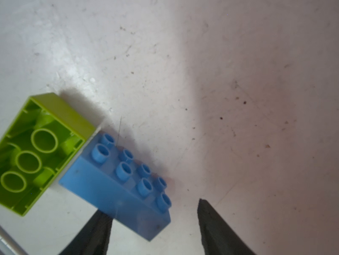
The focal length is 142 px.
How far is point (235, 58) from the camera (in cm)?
9.0
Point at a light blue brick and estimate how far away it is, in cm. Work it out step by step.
Location: (120, 187)
Opposite edges: (79, 155), (167, 224)
Size in pixels = sqrt((167 - 79)^2 + (224 - 155)^2) = 112 px
Real size ≈ 6.3 cm
Depth = focal length * real size / size in pixels = 142 * 6.3 / 112 = 8.0 cm
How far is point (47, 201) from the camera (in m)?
0.111
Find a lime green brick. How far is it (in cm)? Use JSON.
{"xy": [30, 152], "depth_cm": 7.5}
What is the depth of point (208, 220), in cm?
7.7
